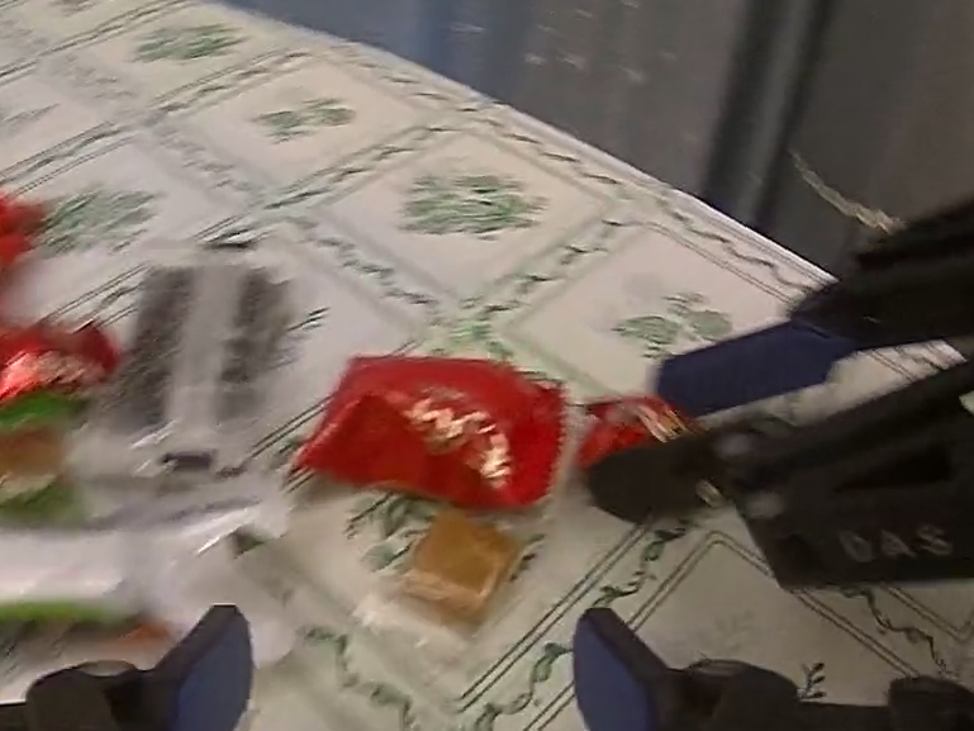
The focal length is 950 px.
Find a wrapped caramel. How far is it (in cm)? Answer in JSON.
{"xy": [450, 578], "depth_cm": 21.0}
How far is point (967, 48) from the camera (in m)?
0.89
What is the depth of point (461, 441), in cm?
21.9
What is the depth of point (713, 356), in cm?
23.6
